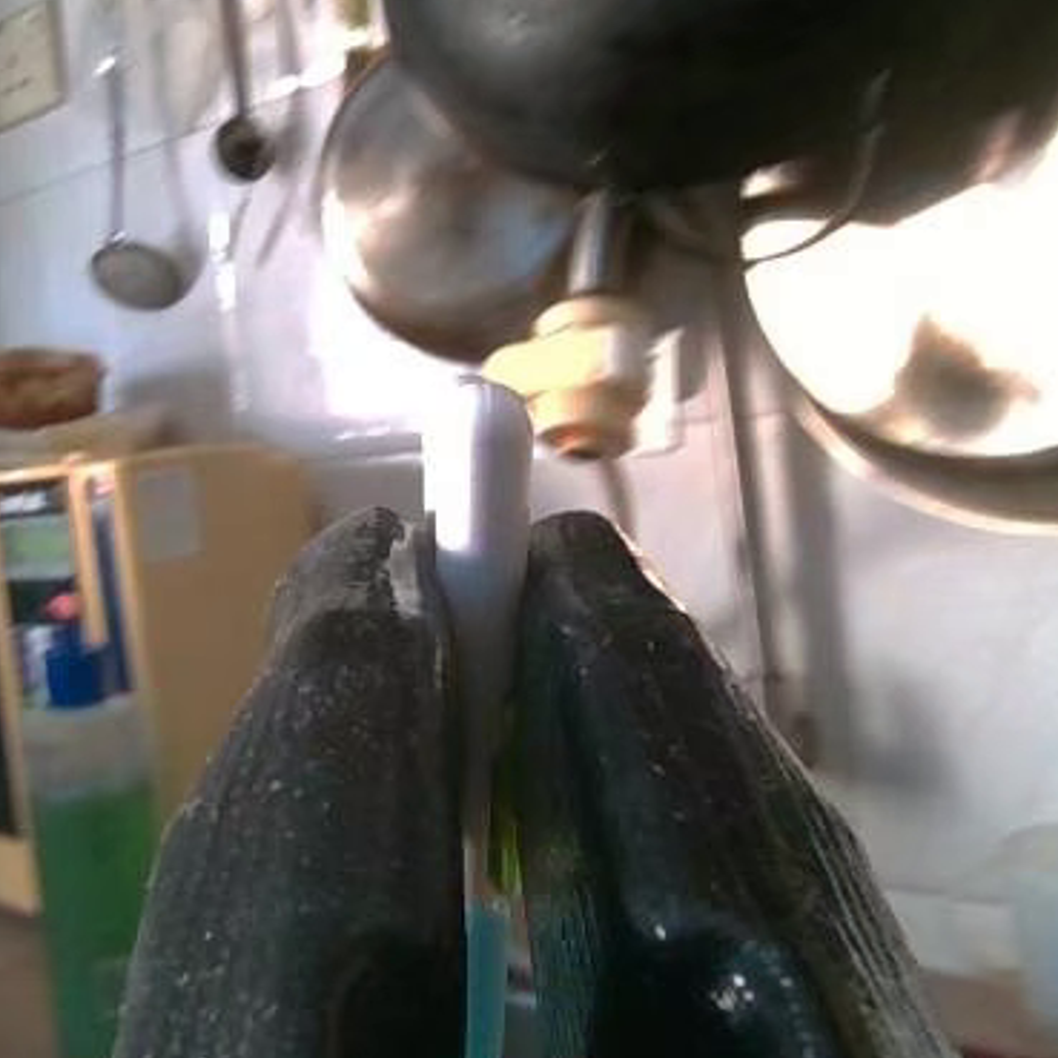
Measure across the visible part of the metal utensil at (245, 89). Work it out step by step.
Physical size ≈ 10.8 cm
Opposite edges: (245, 10), (245, 182)
Size in pixels = 182 - 10 = 172 px
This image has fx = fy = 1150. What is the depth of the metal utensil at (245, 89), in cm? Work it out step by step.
Distance = focal length × physical size / size in pixels = 1150 × 10.8 / 172 = 72.2 cm
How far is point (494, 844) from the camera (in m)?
0.091
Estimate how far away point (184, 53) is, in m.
0.758
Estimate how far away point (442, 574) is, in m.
0.087
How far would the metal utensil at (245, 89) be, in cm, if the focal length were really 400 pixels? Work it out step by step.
Distance = focal length × physical size / size in pixels = 400 × 10.8 / 172 = 25.1 cm
